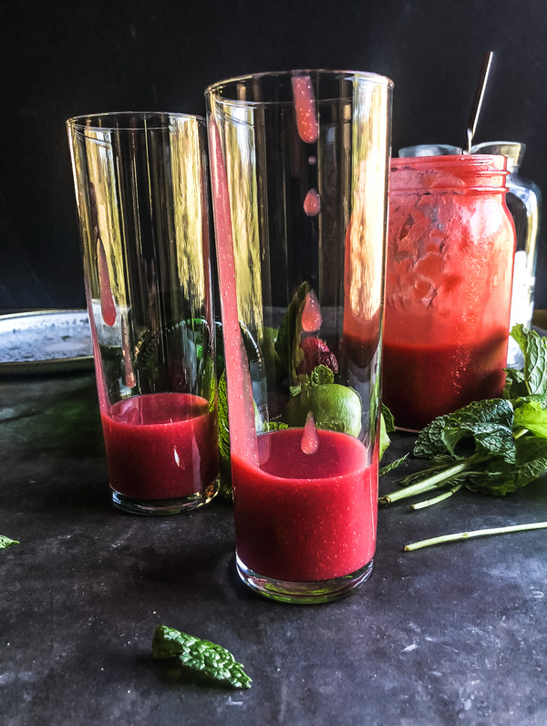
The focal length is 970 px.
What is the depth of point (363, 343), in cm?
31.8
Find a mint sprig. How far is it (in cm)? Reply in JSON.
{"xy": [199, 656], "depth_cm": 29.1}
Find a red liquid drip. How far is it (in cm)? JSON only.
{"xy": [231, 314], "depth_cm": 32.1}
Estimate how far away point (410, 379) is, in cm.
46.4
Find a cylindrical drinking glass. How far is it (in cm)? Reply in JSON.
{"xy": [301, 318], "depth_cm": 31.0}
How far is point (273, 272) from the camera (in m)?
0.309
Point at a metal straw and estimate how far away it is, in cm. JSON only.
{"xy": [479, 99], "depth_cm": 45.3}
